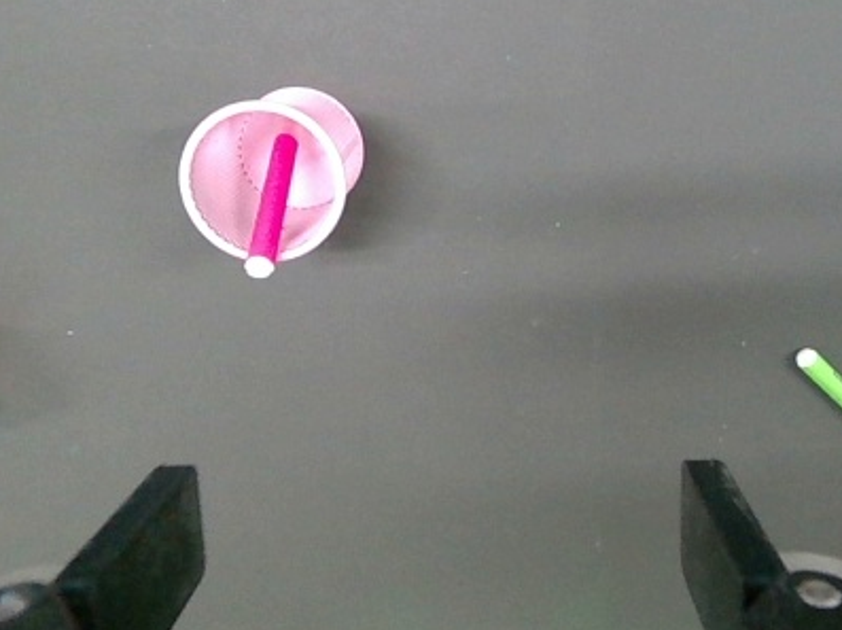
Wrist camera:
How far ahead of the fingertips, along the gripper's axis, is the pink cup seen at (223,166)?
34 cm.

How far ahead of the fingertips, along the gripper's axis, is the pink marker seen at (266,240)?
28 cm.

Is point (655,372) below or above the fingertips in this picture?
Above.

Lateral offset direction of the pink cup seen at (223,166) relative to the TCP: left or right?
Left.

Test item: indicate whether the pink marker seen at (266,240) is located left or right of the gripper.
Left.

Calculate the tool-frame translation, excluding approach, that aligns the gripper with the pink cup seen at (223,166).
16 cm left, then 6 cm up.

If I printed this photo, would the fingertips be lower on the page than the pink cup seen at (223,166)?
Yes.

